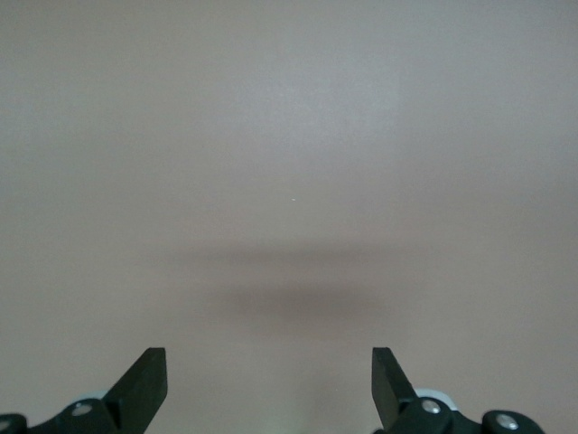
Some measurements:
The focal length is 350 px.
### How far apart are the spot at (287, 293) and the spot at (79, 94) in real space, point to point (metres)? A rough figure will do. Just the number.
0.48

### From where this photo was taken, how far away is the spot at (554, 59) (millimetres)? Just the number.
541

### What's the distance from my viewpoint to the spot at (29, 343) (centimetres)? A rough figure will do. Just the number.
64

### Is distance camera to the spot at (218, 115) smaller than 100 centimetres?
Yes.

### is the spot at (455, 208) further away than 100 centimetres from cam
No.

